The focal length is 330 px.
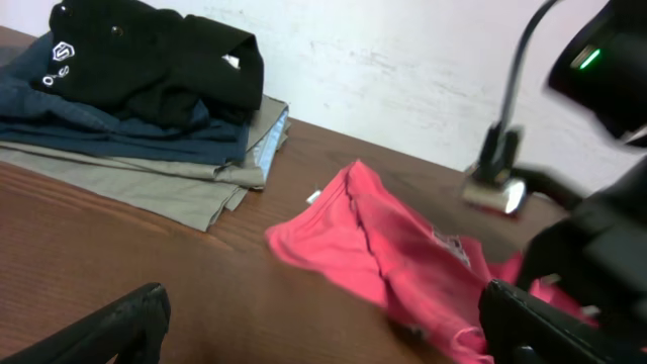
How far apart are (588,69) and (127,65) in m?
0.40

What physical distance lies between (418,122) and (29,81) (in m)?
0.54

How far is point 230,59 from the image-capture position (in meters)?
0.44

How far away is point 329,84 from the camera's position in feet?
1.87

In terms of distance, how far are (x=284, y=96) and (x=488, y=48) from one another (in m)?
0.35

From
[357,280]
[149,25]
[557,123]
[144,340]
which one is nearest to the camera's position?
[144,340]

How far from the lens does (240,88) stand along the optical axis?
0.41 meters

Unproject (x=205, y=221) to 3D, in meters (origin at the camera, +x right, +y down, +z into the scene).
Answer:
(-0.119, 0.039, 0.322)

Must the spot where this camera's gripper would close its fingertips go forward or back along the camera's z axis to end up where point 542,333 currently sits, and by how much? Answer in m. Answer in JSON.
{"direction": "back", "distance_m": 0.026}

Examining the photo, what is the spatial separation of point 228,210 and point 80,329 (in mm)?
294

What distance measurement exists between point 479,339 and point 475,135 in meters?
0.43

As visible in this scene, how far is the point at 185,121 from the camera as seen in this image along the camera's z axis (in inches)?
13.84

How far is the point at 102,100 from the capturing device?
32.5cm

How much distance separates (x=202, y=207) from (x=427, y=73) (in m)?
0.42

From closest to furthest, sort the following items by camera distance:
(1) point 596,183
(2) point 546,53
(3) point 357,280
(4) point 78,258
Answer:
(4) point 78,258 → (3) point 357,280 → (2) point 546,53 → (1) point 596,183

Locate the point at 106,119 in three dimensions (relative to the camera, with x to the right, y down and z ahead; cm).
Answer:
(-22.2, -6.3, 32.9)

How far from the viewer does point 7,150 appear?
0.32 metres

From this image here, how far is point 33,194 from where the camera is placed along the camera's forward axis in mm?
290

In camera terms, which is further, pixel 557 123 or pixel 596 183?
pixel 596 183

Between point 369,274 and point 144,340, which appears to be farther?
point 369,274

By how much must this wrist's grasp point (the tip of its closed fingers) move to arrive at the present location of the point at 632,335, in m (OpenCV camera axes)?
(0.141, 0.036, 0.054)

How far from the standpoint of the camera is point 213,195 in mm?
346

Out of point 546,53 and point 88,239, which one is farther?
point 546,53

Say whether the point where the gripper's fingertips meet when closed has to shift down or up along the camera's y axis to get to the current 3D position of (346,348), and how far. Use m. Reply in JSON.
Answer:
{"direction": "down", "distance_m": 0.102}

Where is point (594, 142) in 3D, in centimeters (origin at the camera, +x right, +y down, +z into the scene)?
(50.0, -7.5, 60.4)

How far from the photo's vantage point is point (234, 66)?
0.43m

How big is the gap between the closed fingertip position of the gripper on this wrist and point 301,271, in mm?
229
